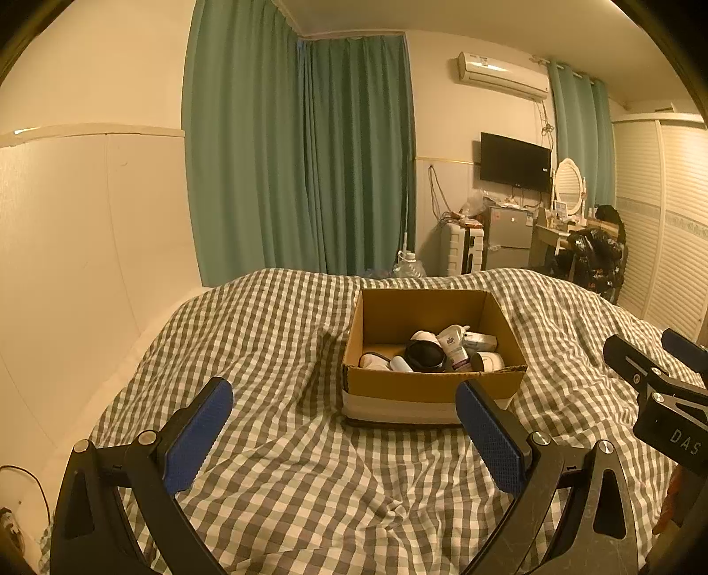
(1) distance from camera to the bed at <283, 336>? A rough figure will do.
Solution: 46 centimeters.
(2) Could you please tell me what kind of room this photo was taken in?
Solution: A bedroom
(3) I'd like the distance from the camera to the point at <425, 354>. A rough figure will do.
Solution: 37 centimeters.
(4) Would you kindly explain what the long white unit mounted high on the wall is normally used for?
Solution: It is an air conditioner, normally used to cool or heat the air in a room.
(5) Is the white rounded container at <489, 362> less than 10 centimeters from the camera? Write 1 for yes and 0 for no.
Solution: 0
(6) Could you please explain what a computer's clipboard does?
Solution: It temporarily holds data that you have copied or cut so that you can paste it elsewhere.
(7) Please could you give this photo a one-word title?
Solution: Unpacking
